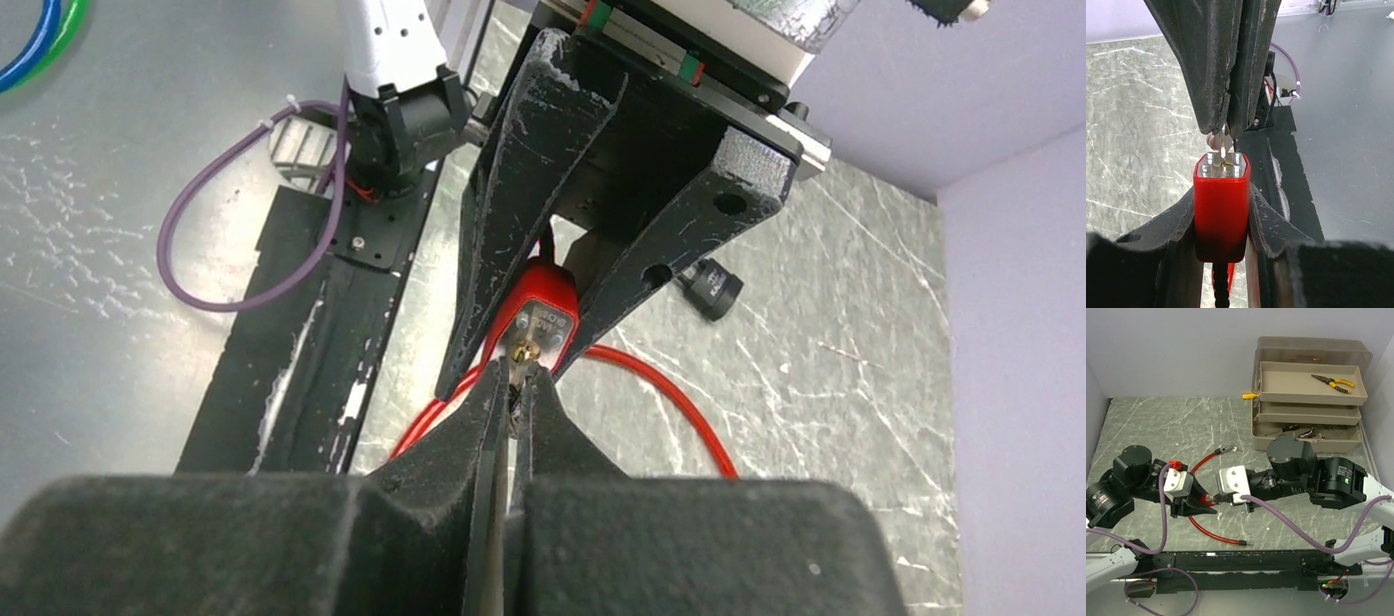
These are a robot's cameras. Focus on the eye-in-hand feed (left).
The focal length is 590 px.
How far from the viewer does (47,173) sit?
1.519 ft

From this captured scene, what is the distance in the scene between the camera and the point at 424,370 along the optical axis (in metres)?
0.53

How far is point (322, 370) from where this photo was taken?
497 millimetres

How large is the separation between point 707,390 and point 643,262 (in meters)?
0.50

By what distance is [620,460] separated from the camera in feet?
1.88

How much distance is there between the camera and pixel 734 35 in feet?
0.42

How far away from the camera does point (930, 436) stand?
727 mm

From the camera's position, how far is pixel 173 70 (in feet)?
1.70

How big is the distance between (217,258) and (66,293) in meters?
0.11

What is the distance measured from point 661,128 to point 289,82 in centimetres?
51.9

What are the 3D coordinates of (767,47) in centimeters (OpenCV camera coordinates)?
(4.9, -5.7, 12.8)

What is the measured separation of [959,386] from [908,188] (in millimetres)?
307

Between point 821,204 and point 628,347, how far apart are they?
369 mm

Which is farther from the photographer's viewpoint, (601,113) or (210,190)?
(210,190)

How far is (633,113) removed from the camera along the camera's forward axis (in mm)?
142

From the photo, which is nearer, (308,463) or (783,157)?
(783,157)

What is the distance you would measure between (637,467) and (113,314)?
470 millimetres

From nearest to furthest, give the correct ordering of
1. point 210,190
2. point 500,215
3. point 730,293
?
1. point 500,215
2. point 210,190
3. point 730,293

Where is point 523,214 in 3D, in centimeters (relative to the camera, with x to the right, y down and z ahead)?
(-0.5, -2.5, 15.5)

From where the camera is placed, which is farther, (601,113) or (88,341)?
(88,341)

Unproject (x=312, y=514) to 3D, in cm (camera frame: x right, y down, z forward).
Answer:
(-1.3, 1.1, 3.2)

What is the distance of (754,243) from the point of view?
2.331ft

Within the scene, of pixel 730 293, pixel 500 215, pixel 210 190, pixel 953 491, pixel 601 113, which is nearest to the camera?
pixel 601 113
